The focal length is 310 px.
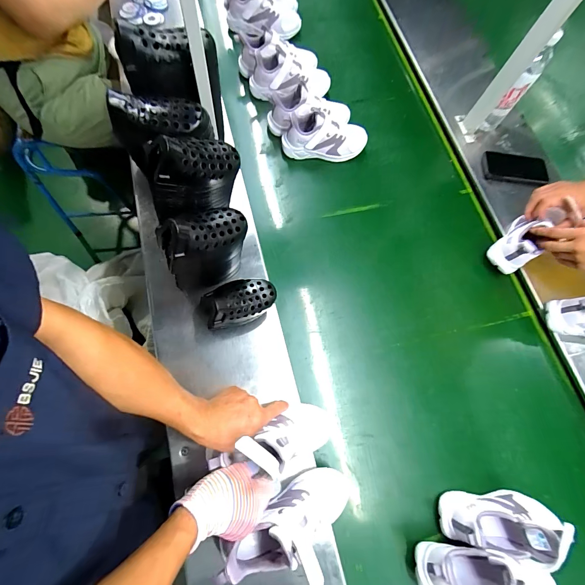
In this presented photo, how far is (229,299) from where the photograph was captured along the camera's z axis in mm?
507

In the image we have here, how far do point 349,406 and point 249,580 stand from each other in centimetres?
31.1

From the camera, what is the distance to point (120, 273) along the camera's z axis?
3.867 ft

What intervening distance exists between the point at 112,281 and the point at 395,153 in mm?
985

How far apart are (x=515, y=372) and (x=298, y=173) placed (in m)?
0.667

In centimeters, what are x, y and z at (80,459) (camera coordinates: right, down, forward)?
(-16.8, 13.1, 24.3)

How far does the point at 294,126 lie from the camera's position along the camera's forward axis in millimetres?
694

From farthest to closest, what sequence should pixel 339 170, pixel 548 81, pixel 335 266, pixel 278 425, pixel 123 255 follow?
1. pixel 548 81
2. pixel 123 255
3. pixel 339 170
4. pixel 335 266
5. pixel 278 425

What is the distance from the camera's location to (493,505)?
51.7 centimetres

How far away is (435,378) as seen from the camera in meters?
0.625

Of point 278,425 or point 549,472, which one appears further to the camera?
point 549,472

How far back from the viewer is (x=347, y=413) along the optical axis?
594mm

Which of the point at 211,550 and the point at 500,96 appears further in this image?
the point at 500,96

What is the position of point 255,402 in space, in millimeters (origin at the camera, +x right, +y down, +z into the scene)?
(-57, 169, 472)

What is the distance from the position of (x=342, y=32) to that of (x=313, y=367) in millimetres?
997

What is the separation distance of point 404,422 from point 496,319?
1.036ft

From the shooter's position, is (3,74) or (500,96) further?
(3,74)

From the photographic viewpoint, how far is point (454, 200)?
76.7 cm

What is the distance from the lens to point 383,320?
65.0cm

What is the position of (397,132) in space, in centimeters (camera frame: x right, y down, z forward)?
(27.9, -42.4, 81.6)

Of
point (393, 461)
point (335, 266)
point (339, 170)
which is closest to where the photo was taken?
point (393, 461)

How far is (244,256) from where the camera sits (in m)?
0.654

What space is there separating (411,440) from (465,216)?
20.96 inches
